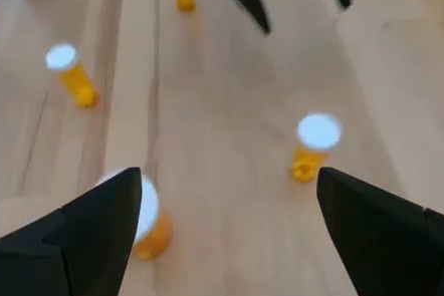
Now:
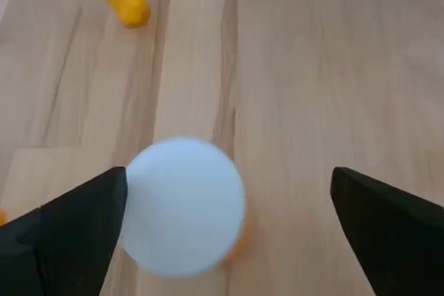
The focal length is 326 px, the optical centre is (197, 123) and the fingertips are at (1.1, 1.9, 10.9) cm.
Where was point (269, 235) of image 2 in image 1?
[181, 238]
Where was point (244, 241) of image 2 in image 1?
[166, 243]
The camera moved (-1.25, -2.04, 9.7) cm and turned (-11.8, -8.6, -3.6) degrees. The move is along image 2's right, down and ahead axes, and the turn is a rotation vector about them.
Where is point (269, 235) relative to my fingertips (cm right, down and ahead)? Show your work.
Same point in image 1: (181, 238)
Lens distortion: small
Corrected for the turn = (181, 238) rotated by (11.8, 8.6, 3.6) degrees = (225, 167)
Shift in y = 167 − 235 = -68 px
Pixels from centre = 167 − 123 = 44 px
Depth = (focal length × move down − pixels from centre × move ahead) / shift = (326 × (-2.04) − 44 × 9.7) / (-68) = (-665.04 − 426.8) / (-68) = -1091.84 / (-68) = 16.1 cm
Right of the camera = (x − centre x) × depth / focal length = (269 − 197) × 16.1 / 326 = 3.6 cm
Down from the camera = (y − centre y) × depth / focal length = (235 − 123) × 16.1 / 326 = 5.5 cm
Offset = (right, down, depth) − fingertips = (3.6, 5.5, 16.1) − (1.1, 1.9, 10.9) = (2.5, 3.6, 5.2) cm
If I closed now, would that point be between the fingertips? no
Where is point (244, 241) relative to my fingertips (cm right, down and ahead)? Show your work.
Same point in image 1: (166, 243)
Lens distortion: small
Corrected for the turn = (166, 243) rotated by (11.8, 8.6, 3.6) degrees = (210, 170)
Shift in y = 170 − 241 = -71 px
Pixels from centre = 170 − 123 = 47 px
Depth = (focal length × move down − pixels from centre × move ahead) / shift = (326 × (-2.04) − 47 × 9.7) / (-71) = (-665.04 − 455.9) / (-71) = -1120.94 / (-71) = 15.8 cm
Right of the camera = (x − centre x) × depth / focal length = (244 − 197) × 15.8 / 326 = 2.3 cm
Down from the camera = (y − centre y) × depth / focal length = (241 − 123) × 15.8 / 326 = 5.7 cm
Offset = (right, down, depth) − fingertips = (2.3, 5.7, 15.8) − (1.1, 1.9, 10.9) = (1.2, 3.8, 4.9) cm
If I closed now, would that point be between the fingertips? no
